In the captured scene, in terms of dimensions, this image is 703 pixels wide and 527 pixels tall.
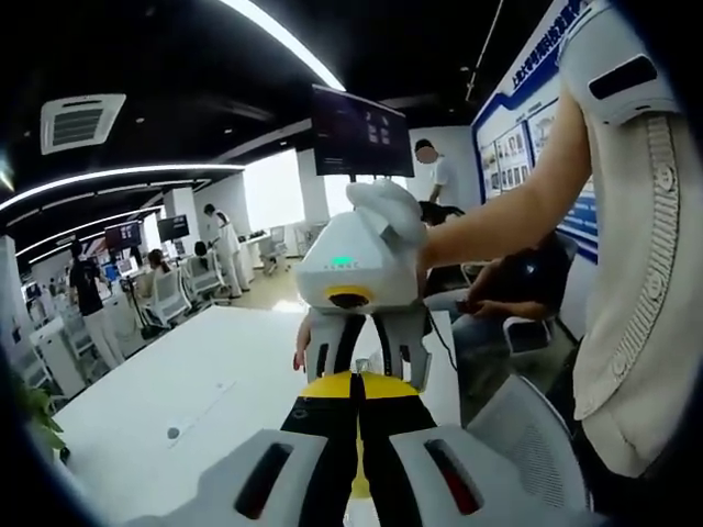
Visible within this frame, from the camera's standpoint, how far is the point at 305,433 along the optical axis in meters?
0.057

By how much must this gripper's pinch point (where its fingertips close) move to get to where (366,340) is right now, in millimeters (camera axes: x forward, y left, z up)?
(562, -33, -187)

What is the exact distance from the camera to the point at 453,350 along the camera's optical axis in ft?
1.849

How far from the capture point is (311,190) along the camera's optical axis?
4.922 metres

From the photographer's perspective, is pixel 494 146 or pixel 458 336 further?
pixel 494 146

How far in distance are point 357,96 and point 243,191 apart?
18.154 ft

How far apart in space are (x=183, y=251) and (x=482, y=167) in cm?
539.1

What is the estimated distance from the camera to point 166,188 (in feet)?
15.686

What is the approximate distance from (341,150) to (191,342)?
0.960m

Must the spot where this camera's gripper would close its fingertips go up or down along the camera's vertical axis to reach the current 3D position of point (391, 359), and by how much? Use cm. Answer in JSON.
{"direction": "down", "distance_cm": 2.1}

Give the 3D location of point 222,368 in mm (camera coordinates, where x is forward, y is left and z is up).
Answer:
(588, 420, -329)

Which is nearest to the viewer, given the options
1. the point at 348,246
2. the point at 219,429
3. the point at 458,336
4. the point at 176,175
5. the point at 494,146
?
the point at 348,246

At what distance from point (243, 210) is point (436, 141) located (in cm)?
487.5

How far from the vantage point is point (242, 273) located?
3663 millimetres

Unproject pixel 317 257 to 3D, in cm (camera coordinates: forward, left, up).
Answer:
(12.6, 2.1, 0.3)

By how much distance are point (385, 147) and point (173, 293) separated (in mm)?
2611

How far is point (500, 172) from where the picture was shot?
2.685 m

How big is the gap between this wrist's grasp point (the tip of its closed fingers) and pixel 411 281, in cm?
5.5

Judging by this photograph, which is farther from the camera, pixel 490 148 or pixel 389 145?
pixel 490 148

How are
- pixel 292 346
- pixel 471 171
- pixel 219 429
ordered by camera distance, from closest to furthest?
pixel 219 429, pixel 292 346, pixel 471 171

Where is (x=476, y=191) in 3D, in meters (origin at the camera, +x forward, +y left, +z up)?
(3.940, -2.329, 1.397)

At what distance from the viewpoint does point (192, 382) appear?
50.5cm

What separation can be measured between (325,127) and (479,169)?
4.131m

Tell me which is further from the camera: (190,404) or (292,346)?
(292,346)

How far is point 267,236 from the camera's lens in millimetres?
4683

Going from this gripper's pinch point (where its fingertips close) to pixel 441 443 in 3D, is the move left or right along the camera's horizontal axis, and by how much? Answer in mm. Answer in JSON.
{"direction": "right", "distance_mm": 26}

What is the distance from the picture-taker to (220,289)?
3.408 meters
